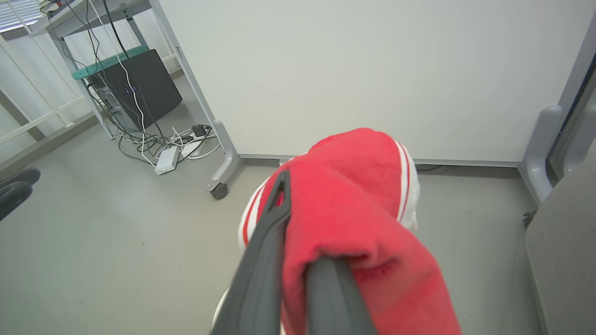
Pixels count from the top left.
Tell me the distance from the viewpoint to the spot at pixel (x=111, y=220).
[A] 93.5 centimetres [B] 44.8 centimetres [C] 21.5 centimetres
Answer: [A] 93.5 centimetres
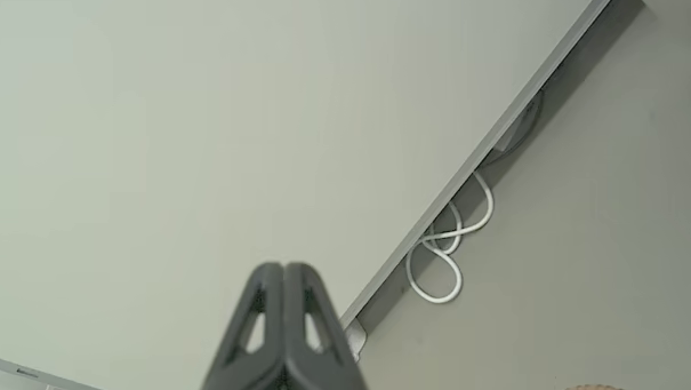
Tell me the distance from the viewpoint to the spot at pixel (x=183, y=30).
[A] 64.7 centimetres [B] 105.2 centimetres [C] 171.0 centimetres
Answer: [A] 64.7 centimetres
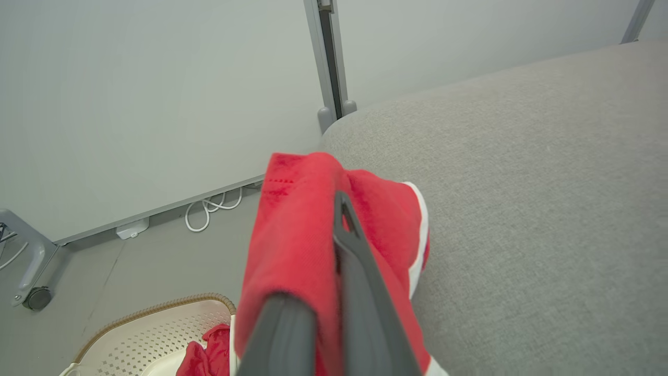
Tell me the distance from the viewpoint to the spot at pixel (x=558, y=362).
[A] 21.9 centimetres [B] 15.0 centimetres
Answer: [B] 15.0 centimetres
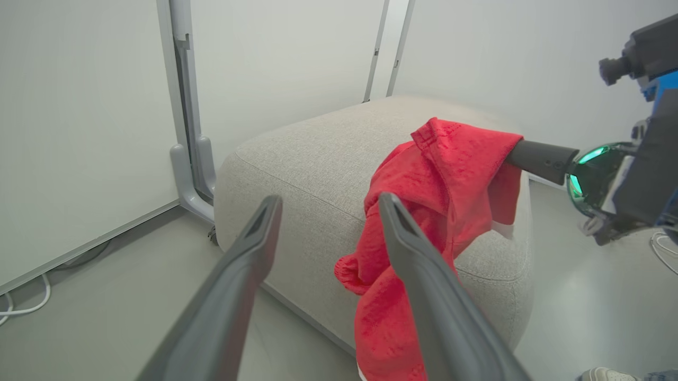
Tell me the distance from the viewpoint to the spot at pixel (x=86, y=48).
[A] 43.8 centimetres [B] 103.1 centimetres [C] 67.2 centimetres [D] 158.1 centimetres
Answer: [A] 43.8 centimetres
